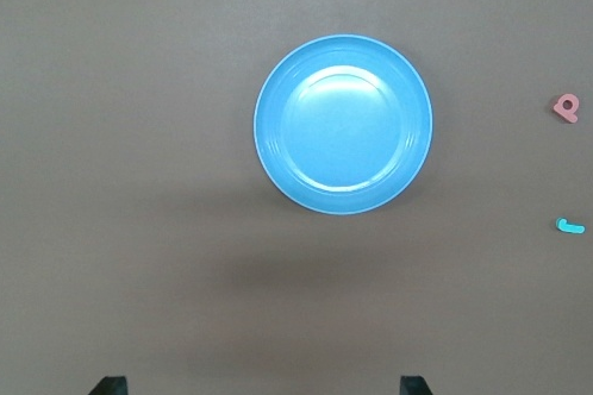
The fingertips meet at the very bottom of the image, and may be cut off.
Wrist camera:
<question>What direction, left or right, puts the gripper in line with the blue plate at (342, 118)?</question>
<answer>right</answer>
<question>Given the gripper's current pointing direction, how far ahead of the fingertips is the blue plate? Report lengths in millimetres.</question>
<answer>about 376 millimetres</answer>
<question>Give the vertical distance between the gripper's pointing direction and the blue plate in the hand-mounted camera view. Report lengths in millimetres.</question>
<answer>up by 137 millimetres</answer>
